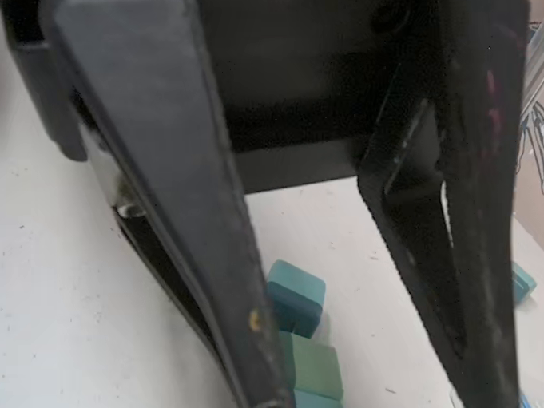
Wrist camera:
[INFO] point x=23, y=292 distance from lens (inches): 12.3
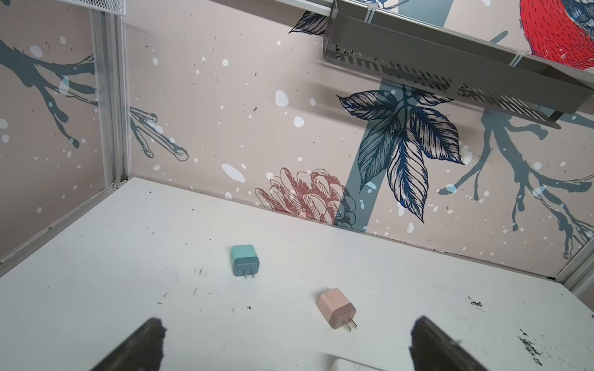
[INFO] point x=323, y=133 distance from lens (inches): 22.9
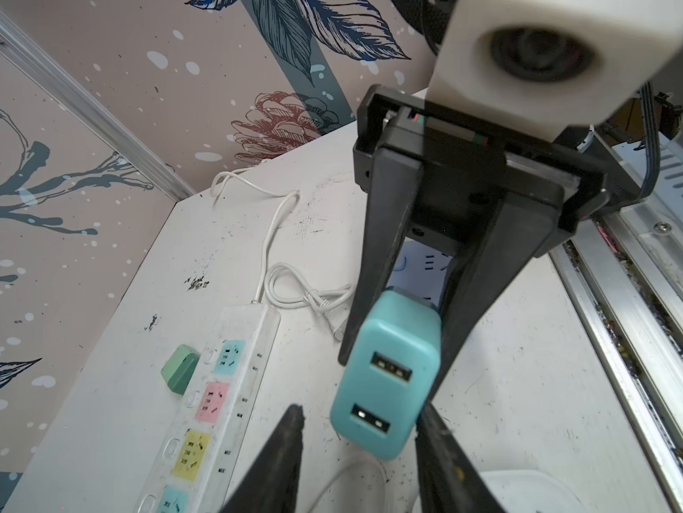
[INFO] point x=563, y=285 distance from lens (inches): 9.2
